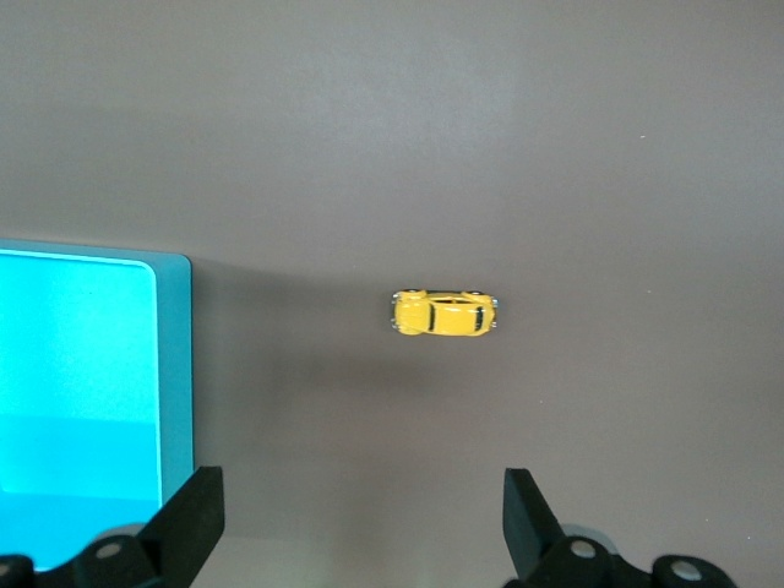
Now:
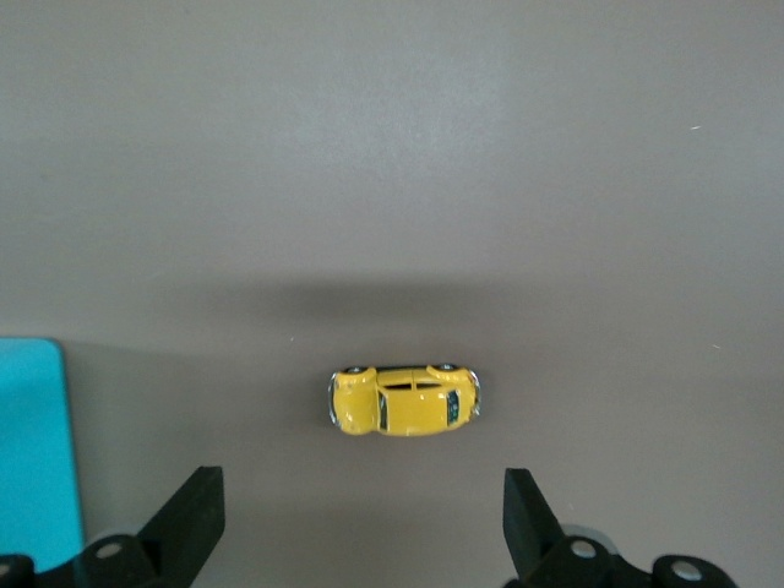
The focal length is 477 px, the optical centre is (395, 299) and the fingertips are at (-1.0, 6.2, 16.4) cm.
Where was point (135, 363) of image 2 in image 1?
[245, 277]
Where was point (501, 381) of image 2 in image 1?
[513, 306]
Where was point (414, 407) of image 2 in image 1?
[453, 316]
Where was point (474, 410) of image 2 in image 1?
[493, 324]
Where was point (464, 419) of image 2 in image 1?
[486, 329]
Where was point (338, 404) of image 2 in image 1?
[399, 313]
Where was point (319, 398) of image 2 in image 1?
[384, 310]
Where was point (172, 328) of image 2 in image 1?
[275, 254]
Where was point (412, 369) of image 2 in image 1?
[451, 292]
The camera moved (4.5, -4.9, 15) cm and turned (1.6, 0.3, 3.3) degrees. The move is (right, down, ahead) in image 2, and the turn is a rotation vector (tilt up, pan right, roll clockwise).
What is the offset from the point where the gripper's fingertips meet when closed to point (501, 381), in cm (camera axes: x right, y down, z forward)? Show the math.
Same point in image 1: (513, 306)
Lens distortion: small
Corrected for the turn = (513, 306) rotated by (-1.6, -0.3, -3.3) degrees = (511, 313)
Shift in y = 313 − 381 = -68 px
Pixels from centre = 313 − 299 = 14 px
Depth = (focal length × move down − pixels from centre × move ahead) / shift = (477 × (-4.9) − 14 × 15) / (-68) = (-2337.3 − 210) / (-68) = -2547.3 / (-68) = 37.5 cm
Right of the camera = (x − centre x) × depth / focal length = (501 − 395) × 37.5 / 477 = 8.3 cm
Down from the camera = (y − centre y) × depth / focal length = (381 − 299) × 37.5 / 477 = 6.4 cm
From the fingertips = (right, down, depth) − fingertips = (8.3, 6.4, 37.5) − (-1.0, 6.2, 16.4) = (9.3, 0.2, 21.1) cm
Between the fingers? no
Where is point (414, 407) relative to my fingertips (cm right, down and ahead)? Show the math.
Same point in image 1: (453, 316)
Lens distortion: small
Corrected for the turn = (453, 316) rotated by (-1.6, -0.3, -3.3) degrees = (452, 326)
Shift in y = 326 − 407 = -81 px
Pixels from centre = 326 − 299 = 27 px
Depth = (focal length × move down − pixels from centre × move ahead) / shift = (477 × (-4.9) − 27 × 15) / (-81) = (-2337.3 − 405) / (-81) = -2742.3 / (-81) = 33.9 cm
Right of the camera = (x − centre x) × depth / focal length = (414 − 395) × 33.9 / 477 = 1.4 cm
Down from the camera = (y − centre y) × depth / focal length = (407 − 299) × 33.9 / 477 = 7.7 cm
From the fingertips = (right, down, depth) − fingertips = (1.4, 7.7, 33.9) − (-1.0, 6.2, 16.4) = (2.4, 1.5, 17.5) cm
Between the fingers? no
